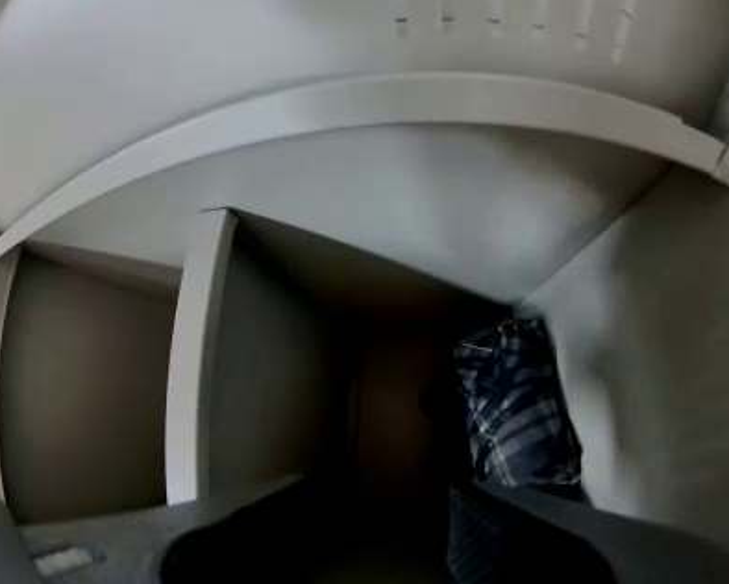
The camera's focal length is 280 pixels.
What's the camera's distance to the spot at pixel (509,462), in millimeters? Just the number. 131
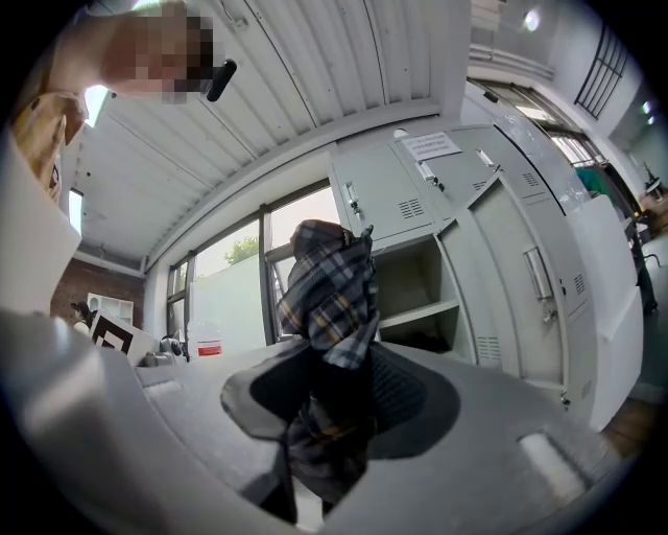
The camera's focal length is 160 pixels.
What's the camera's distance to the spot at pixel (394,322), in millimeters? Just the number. 454
